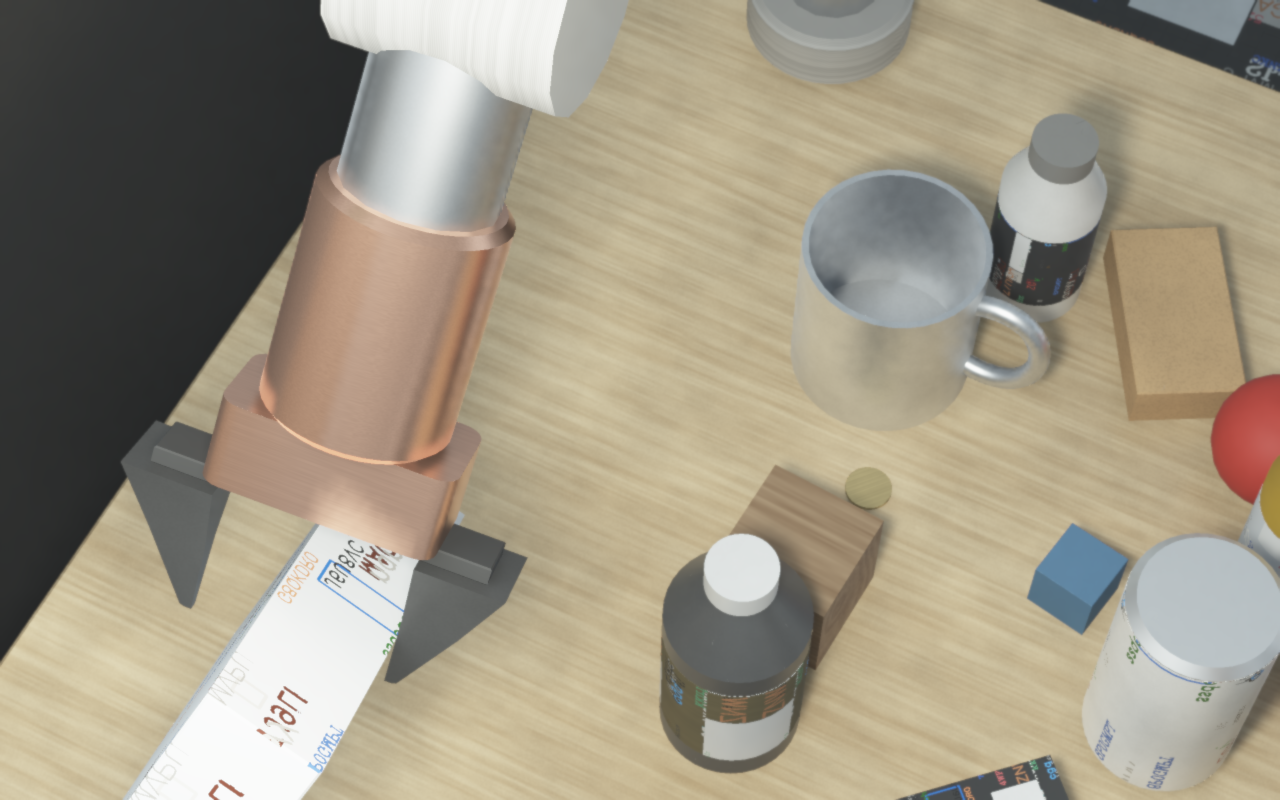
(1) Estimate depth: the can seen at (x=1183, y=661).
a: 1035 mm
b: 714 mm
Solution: a
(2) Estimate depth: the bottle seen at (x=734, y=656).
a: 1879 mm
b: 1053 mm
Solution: b
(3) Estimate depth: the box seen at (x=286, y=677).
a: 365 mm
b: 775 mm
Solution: b
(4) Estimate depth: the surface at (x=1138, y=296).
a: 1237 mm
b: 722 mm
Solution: a
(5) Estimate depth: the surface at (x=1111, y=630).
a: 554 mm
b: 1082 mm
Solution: b
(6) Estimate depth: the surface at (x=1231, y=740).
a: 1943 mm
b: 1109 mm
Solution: b
